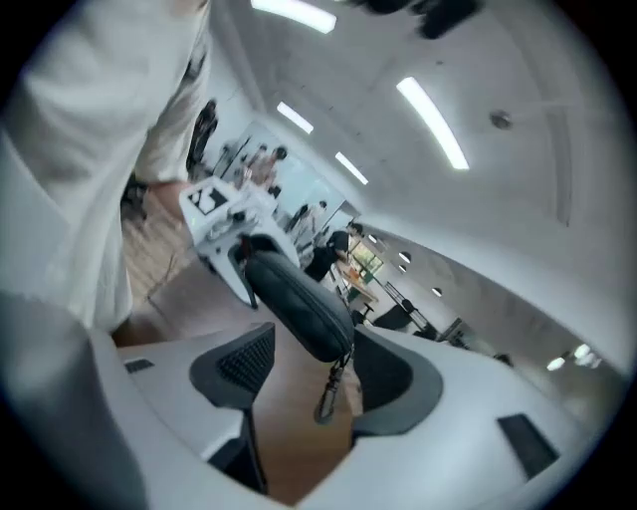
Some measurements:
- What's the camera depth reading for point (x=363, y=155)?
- 4.15 meters.
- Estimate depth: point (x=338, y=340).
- 0.13 meters.
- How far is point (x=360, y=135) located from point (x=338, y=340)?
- 4.78 meters.
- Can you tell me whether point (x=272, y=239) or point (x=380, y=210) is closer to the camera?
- Point (x=272, y=239).
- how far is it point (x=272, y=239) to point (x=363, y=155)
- 5.19 meters.
